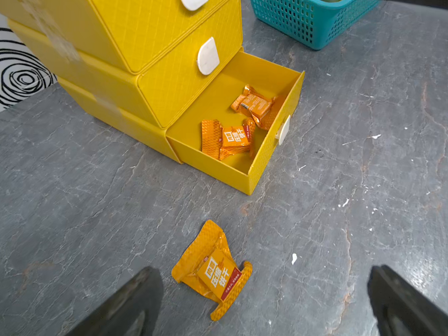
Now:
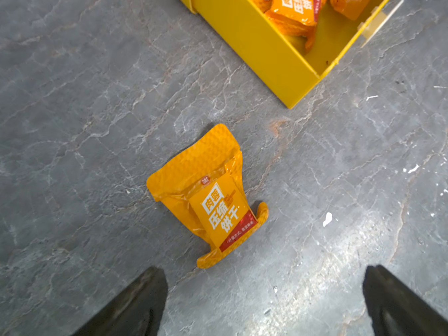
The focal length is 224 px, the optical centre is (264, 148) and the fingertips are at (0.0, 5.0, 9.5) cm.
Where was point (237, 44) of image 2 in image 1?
[208, 172]
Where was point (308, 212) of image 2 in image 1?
[278, 258]
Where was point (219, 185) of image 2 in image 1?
[213, 258]
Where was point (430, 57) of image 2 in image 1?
[334, 128]
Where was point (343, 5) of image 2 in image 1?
[265, 125]
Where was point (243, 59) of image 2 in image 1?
[215, 177]
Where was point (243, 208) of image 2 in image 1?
[231, 267]
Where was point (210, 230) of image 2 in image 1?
[214, 289]
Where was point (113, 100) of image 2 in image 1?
[145, 230]
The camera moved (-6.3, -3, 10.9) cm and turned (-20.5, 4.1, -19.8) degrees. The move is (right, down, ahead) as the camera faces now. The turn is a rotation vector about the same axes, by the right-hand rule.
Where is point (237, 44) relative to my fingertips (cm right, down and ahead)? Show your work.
Match in image 1: (208, 172)
Lens distortion: small
Corrected for the turn = (208, 172) rotated by (20.5, -4.1, 19.8) degrees = (197, 67)
Parallax in x = 197 - 237 = -40 px
Pixels from centre = 197 - 264 = -67 px
Depth = (focal length * move right - pixels from centre * move ahead) / parallax = (224 * (-6.3) - (-67) * 10.9) / (-40) = (-1411.2 - (-730.3)) / (-40) = -680.9 / (-40) = 17.0 cm
Right of the camera: about -2.0 cm
Down from the camera: about -7.4 cm
Offset = (right, down, depth) - fingertips = (-2.0, -7.4, 17.0) - (0.0, 5.0, 9.5) = (-2.0, -12.4, 7.5) cm
Is that point where the fingertips would close? no
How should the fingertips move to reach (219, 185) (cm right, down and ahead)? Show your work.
Match in image 1: (213, 258)
Lens distortion: small, but non-square pixels can throw off triangulation
Depth: about 15.4 cm
Right of the camera = (x - centre x) * depth / focal length = (219 - 264) * 15.4 / 224 = -3.1 cm
Down from the camera = (y - centre y) * depth / focal length = (185 - 148) * 15.4 / 224 = 2.5 cm
Offset = (right, down, depth) - fingertips = (-3.1, 2.5, 15.4) - (0.0, 5.0, 9.5) = (-3.1, -2.5, 5.9) cm
Is that point where the fingertips would close? no
